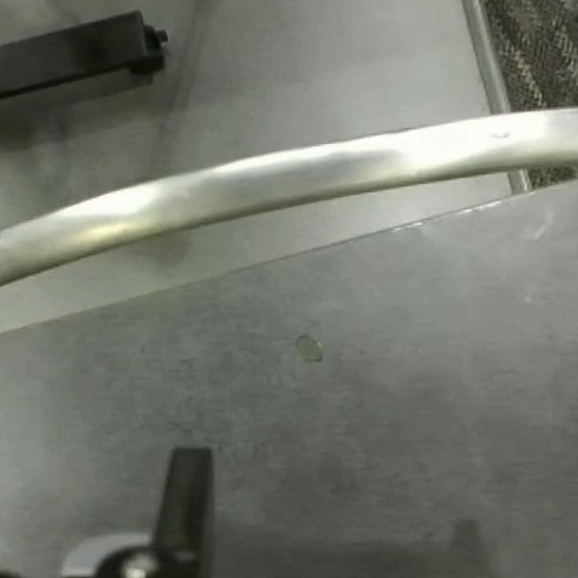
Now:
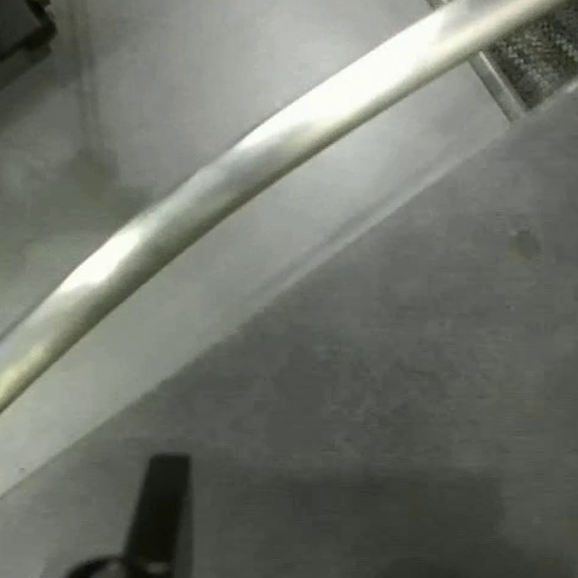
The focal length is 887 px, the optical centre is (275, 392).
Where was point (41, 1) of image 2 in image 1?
[159, 36]
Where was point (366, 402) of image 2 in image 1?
[128, 430]
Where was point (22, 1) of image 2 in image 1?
[141, 30]
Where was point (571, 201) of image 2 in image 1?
[360, 325]
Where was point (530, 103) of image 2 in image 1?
hidden
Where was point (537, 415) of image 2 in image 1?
[268, 499]
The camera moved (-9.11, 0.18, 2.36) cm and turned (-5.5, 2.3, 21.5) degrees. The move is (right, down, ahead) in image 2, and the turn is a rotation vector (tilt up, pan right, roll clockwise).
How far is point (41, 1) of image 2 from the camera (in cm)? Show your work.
Same point in image 1: (159, 36)
Lens distortion: small
Corrected for the turn = (159, 36) rotated by (5.5, -2.3, -21.5) degrees = (-28, 10)
Disparity in x = -28 - 41 = -69 px
Pixels from centre = -28 - 275 = -303 px
Depth = (focal length * move right - pixels from centre * move ahead) / disparity = (887 * (-9.11) - (-303) * 2.36) / (-69) = (-8080.57 - (-715.08)) / (-69) = -7365.49 / (-69) = 106.7 cm
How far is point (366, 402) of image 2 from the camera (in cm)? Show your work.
Same point in image 1: (128, 430)
Lens distortion: small
Corrected for the turn = (128, 430) rotated by (5.5, -2.3, -21.5) degrees = (101, 405)
Disparity in x = 101 - 366 = -265 px
Pixels from centre = 101 - 275 = -174 px
Depth = (focal length * move right - pixels from centre * move ahead) / disparity = (887 * (-9.11) - (-174) * 2.36) / (-265) = (-8080.57 - (-410.64)) / (-265) = -7669.93 / (-265) = 28.9 cm
